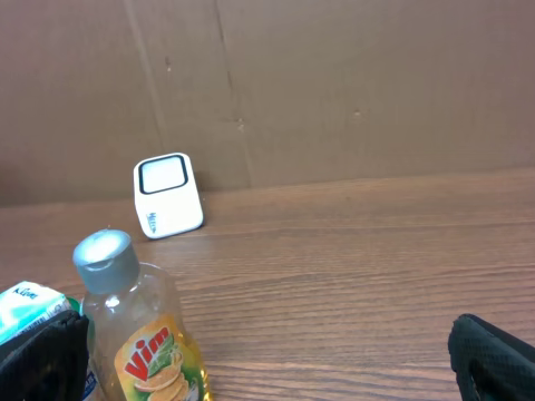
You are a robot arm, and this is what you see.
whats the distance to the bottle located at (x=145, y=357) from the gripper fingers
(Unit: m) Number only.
0.154

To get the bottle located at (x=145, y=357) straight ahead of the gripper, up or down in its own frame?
down

